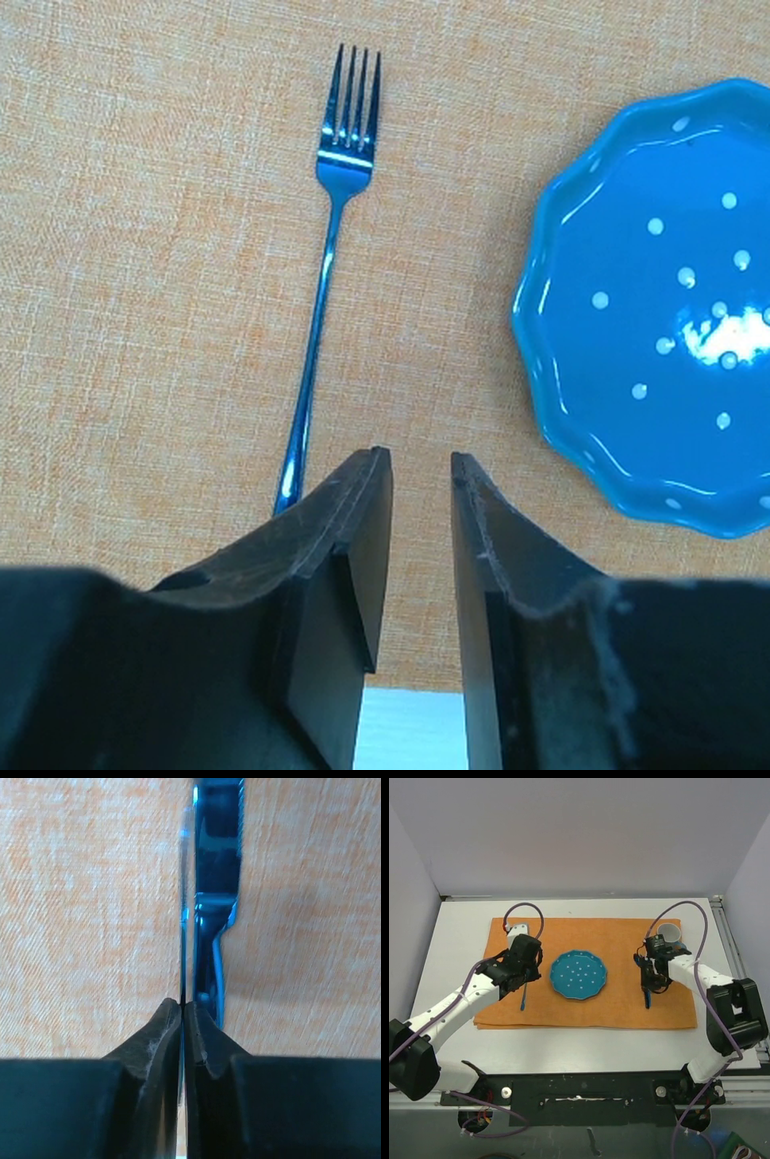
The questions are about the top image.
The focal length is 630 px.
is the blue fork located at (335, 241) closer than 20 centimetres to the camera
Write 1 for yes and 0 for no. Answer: 0
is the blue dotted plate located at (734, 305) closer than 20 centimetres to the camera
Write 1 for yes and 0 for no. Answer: 0
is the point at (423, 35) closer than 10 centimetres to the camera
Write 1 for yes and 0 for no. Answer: 0
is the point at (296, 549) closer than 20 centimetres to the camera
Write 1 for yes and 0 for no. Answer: 1
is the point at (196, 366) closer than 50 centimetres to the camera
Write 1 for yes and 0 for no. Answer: 1
